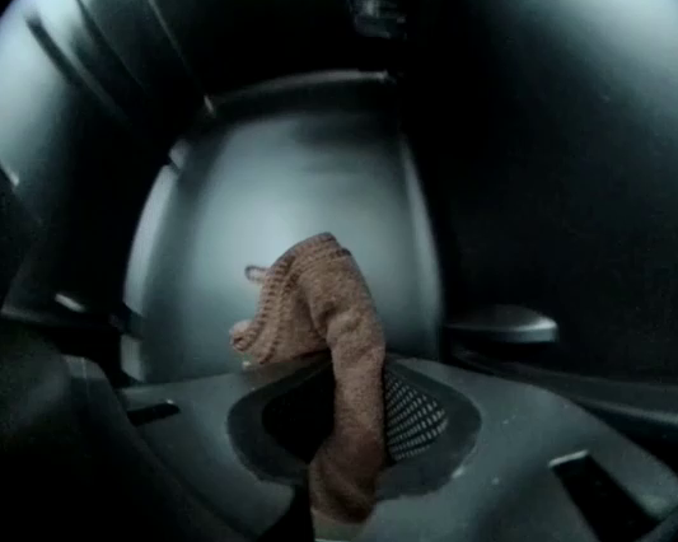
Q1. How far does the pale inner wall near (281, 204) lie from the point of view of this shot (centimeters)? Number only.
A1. 15.3

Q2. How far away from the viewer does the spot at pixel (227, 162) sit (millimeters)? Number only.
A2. 173

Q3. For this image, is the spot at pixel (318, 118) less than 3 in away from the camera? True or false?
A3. False.

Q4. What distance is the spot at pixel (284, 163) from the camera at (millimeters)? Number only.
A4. 161

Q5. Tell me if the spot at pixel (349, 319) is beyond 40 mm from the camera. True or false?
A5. True.

